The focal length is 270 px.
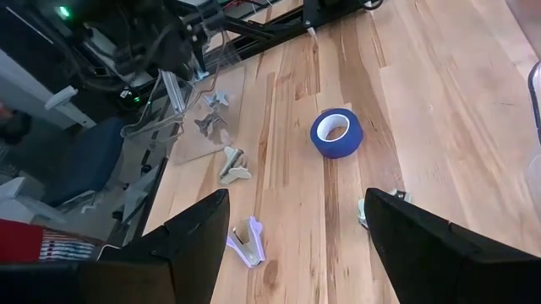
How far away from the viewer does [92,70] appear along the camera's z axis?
2.204ft

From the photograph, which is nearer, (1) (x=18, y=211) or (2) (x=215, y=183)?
(2) (x=215, y=183)

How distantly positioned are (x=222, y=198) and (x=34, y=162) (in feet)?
7.544

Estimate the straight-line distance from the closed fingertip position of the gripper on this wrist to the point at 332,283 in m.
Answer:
0.199

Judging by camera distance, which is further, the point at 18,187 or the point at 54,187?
the point at 54,187

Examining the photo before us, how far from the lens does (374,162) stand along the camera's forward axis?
1.040ft

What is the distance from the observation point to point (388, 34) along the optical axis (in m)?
0.422

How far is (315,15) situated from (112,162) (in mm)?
1344

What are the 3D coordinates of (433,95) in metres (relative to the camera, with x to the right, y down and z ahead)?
(0.187, -0.068, 0.326)

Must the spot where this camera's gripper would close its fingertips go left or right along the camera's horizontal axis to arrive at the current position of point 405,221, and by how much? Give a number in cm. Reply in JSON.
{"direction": "right", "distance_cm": 2.7}

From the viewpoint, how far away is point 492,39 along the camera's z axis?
0.327 metres

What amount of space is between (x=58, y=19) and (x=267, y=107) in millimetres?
291

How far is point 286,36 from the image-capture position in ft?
1.803

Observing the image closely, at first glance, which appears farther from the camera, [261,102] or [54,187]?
[54,187]

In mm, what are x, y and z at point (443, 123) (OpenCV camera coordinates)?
(183, -31, 301)

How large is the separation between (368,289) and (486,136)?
7.47 inches

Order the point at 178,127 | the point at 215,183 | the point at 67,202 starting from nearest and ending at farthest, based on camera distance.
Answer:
1. the point at 215,183
2. the point at 178,127
3. the point at 67,202

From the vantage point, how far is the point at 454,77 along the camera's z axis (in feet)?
1.066

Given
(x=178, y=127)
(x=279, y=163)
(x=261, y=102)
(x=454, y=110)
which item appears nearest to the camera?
(x=454, y=110)

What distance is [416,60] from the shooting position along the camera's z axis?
367 millimetres

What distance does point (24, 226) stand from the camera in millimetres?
650

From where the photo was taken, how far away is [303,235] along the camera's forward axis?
1.019 feet

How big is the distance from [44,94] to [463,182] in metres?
3.413

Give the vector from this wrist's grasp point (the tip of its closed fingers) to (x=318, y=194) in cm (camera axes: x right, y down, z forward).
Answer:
(3.9, 3.3, 22.1)

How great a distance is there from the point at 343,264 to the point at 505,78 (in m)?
0.264

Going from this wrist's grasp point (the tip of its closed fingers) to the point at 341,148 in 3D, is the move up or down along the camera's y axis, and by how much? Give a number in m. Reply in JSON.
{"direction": "up", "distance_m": 0.023}

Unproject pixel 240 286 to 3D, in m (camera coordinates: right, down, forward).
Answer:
(-0.041, 0.155, 0.314)
